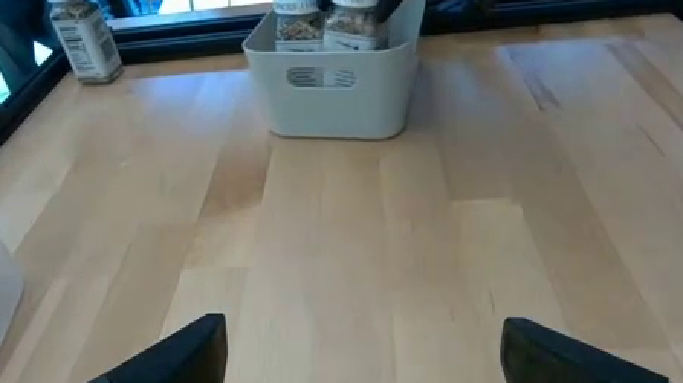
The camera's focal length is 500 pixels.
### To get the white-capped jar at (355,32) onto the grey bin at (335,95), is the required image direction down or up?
down

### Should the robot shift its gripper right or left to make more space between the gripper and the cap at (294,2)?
right

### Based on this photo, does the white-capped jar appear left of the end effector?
no

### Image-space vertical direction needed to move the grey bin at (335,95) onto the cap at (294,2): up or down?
up

